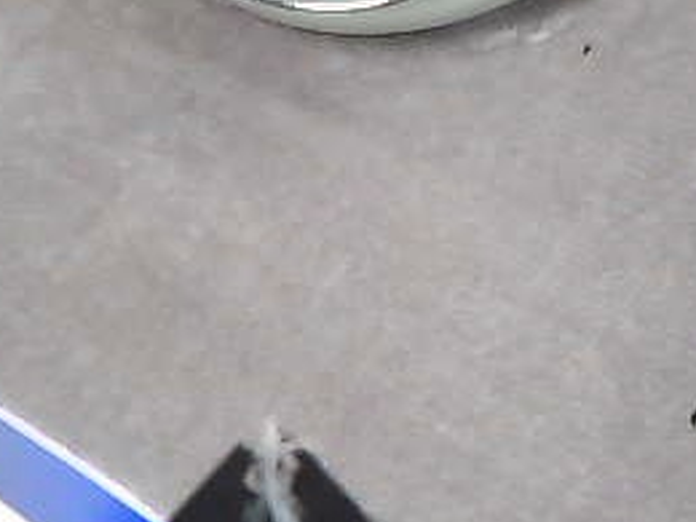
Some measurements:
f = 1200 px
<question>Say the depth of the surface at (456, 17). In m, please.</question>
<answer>~0.492 m</answer>
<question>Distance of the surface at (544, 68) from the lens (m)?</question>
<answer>~0.501 m</answer>
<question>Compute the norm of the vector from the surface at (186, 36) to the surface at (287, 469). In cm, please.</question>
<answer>~44.5 cm</answer>
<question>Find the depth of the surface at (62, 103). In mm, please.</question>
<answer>~539 mm</answer>
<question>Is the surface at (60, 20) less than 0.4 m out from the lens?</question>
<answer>Nope</answer>
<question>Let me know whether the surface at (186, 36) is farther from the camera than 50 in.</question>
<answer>Nope</answer>
